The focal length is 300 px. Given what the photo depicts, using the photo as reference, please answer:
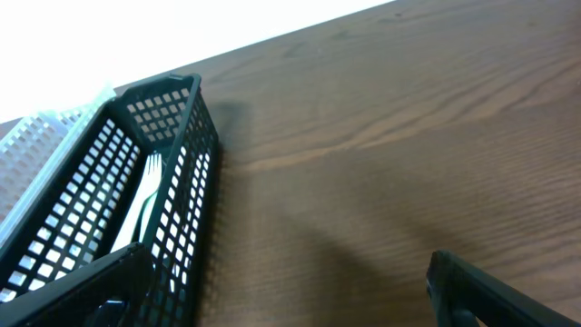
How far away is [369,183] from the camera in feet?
0.89

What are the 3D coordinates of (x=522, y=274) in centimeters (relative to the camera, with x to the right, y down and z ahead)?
(15.2, 7.3, 18.9)

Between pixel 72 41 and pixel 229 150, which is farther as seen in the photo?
pixel 72 41

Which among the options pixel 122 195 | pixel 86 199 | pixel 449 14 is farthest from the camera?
pixel 449 14

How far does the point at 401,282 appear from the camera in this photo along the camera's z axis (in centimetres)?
20.6

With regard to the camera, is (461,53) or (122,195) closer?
(122,195)

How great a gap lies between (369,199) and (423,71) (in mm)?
205

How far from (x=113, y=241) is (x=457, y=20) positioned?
53.1cm

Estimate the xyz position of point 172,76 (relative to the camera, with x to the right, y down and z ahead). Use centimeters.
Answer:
(-12.9, -9.6, 33.0)

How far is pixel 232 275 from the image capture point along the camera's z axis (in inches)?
9.64

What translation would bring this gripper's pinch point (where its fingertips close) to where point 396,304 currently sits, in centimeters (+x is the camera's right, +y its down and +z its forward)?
(7.3, 6.1, 10.2)

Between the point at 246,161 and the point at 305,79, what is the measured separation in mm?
165

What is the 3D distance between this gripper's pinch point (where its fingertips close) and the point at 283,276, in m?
0.15

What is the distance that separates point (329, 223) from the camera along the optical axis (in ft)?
0.83

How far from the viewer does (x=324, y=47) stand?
18.88 inches

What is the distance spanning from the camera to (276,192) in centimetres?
29.4

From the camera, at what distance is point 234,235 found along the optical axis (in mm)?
272

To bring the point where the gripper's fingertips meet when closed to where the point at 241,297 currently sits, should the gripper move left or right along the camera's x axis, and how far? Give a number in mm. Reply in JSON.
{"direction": "left", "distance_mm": 36}

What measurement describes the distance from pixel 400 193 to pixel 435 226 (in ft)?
0.13

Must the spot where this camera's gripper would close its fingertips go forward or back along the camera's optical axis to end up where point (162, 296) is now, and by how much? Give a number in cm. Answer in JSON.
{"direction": "forward", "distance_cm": 9.5}

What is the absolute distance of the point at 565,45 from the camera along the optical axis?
1.076ft

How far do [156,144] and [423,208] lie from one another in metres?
0.32

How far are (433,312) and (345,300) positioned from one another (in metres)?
0.06

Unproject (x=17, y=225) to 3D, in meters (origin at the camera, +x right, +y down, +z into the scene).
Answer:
(-0.204, 0.048, 0.220)

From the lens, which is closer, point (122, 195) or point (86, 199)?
point (86, 199)

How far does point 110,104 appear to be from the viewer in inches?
13.47

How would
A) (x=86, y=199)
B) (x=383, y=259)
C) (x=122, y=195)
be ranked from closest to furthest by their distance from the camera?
(x=383, y=259), (x=86, y=199), (x=122, y=195)
